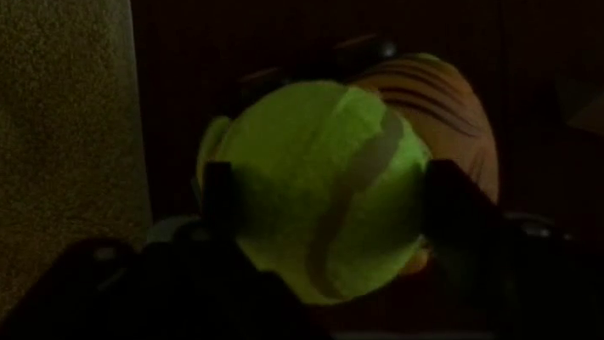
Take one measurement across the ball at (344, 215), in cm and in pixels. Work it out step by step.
Real size ≈ 6.0 cm
Edge pixels: (268, 94), (387, 283)
Size in the image = √((387 − 268)² + (283 − 94)²) = 223 px
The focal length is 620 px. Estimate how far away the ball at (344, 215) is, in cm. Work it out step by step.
Distance = focal length × real size / size in the image = 620 × 6.0 / 223 = 16.7 cm
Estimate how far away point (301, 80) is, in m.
0.266
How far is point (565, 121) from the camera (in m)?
0.268
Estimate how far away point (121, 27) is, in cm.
26.7
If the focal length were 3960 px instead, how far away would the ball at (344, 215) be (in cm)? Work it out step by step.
Distance = focal length × real size / size in the image = 3960 × 6.0 / 223 = 106.5 cm
